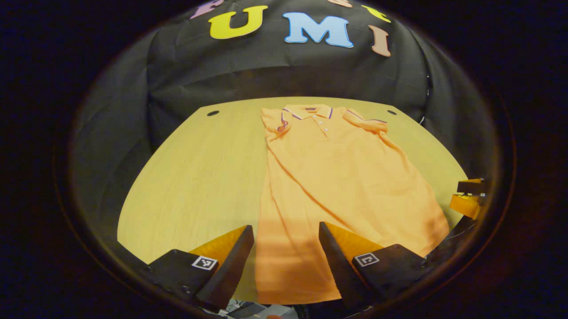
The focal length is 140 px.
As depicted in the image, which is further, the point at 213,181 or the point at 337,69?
the point at 337,69

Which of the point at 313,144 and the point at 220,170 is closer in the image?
the point at 220,170

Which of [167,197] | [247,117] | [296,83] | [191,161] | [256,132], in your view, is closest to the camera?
[167,197]

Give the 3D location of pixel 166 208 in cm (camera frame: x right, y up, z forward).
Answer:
(-23.5, -10.2, 19.7)

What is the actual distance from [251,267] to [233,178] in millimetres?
183

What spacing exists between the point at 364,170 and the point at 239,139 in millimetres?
315

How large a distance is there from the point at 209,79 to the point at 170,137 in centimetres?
41.9

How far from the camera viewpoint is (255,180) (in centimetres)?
25.6

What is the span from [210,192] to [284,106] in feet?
1.563

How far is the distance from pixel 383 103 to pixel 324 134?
0.686 meters

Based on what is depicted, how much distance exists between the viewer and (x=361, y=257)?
62mm

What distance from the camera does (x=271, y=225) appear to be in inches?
7.43

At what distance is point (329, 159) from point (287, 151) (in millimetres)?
94

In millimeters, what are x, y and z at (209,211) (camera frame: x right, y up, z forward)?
(-126, -92, 203)

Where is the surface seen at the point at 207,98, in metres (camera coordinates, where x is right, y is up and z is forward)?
(-0.431, 0.420, 0.636)

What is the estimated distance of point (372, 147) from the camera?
0.312 meters

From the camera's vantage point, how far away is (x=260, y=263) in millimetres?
141

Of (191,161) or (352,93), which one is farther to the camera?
(352,93)

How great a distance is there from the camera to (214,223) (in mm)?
188

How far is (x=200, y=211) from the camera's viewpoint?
7.96 inches

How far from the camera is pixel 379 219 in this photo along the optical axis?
6.86 inches

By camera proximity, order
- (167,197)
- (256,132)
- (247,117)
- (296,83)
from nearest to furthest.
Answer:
(167,197) < (256,132) < (247,117) < (296,83)

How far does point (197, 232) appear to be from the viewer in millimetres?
171
